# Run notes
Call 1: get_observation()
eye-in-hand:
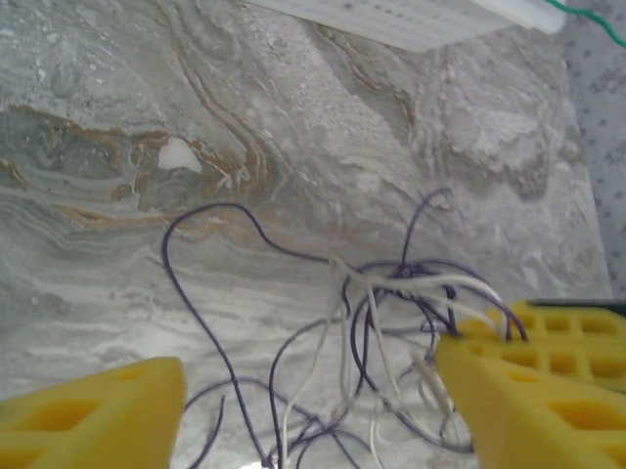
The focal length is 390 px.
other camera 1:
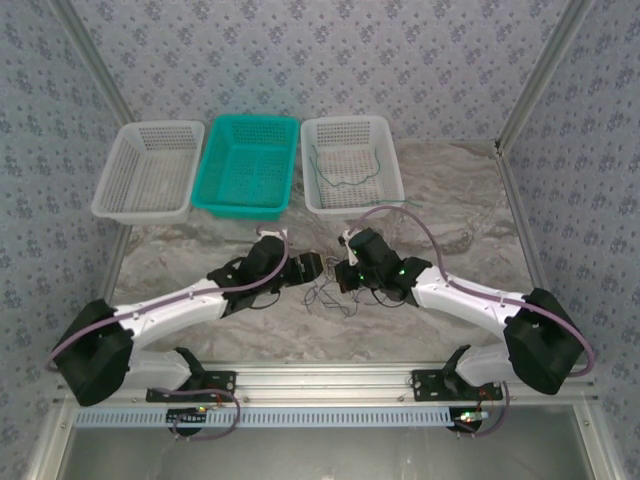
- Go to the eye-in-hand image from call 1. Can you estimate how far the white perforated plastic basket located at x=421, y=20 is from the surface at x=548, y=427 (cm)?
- 25.8 centimetres
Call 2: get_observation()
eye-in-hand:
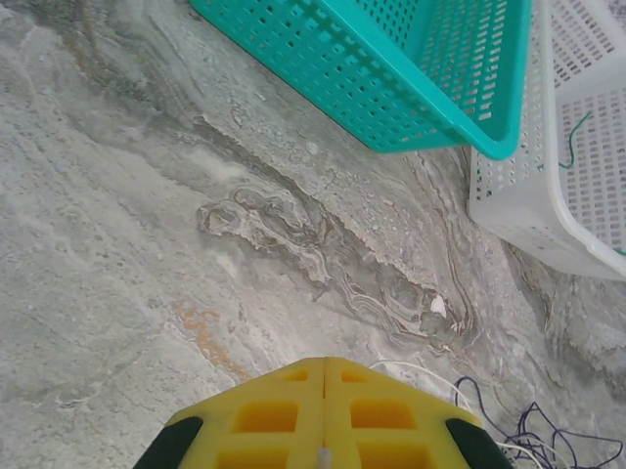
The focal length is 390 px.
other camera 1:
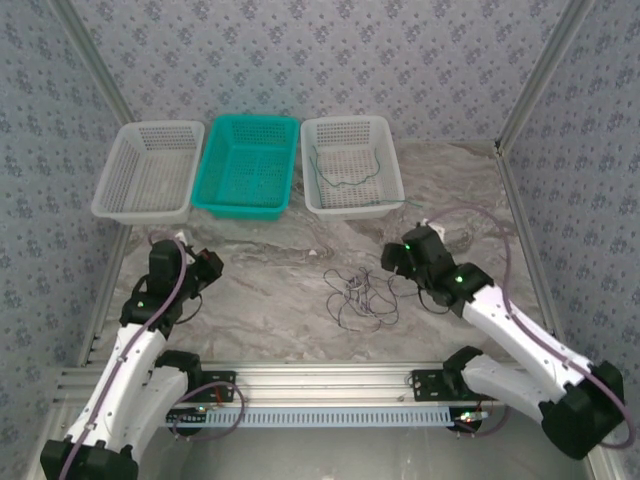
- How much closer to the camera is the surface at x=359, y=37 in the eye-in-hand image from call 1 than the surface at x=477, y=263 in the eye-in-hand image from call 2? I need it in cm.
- 9.6 centimetres
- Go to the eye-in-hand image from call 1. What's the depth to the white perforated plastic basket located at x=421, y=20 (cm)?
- 25.0 centimetres
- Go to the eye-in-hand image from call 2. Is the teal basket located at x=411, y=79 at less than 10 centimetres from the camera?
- nope
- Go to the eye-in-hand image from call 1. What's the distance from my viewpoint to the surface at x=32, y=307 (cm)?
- 14.9 centimetres
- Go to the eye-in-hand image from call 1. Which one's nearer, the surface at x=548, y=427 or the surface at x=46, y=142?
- the surface at x=548, y=427
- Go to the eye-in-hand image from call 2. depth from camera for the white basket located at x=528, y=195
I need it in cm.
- 31.2 centimetres
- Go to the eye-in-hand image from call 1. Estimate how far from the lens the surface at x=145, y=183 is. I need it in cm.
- 18.2 centimetres
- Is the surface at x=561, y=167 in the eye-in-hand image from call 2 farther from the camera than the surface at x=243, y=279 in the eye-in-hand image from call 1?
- yep
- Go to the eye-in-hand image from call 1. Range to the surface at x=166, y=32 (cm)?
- 20.1 centimetres
